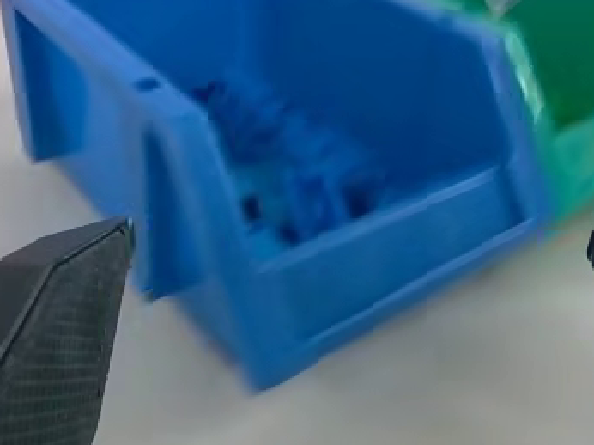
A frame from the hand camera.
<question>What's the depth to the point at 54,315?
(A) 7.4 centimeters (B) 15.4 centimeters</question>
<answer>A</answer>
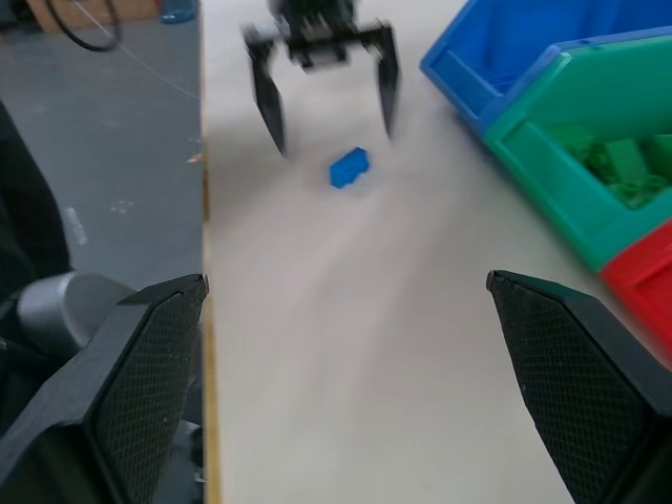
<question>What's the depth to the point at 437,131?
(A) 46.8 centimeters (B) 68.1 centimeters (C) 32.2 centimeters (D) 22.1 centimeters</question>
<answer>C</answer>
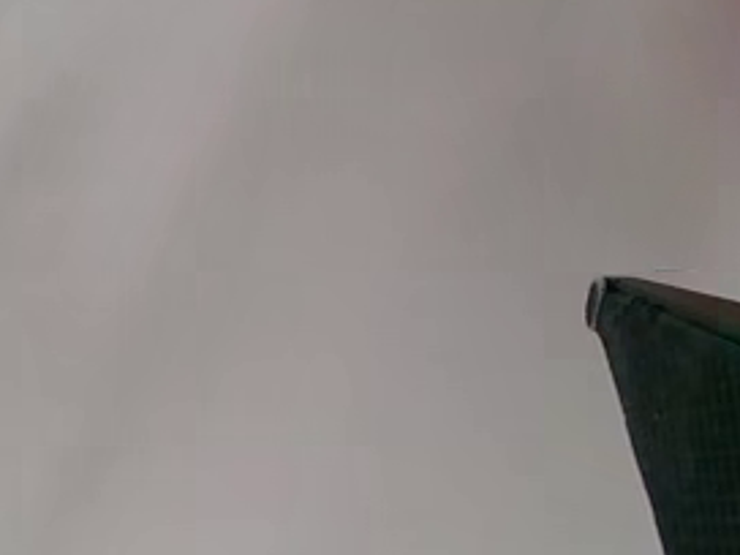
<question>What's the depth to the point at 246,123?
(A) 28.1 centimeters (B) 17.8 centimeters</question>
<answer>B</answer>
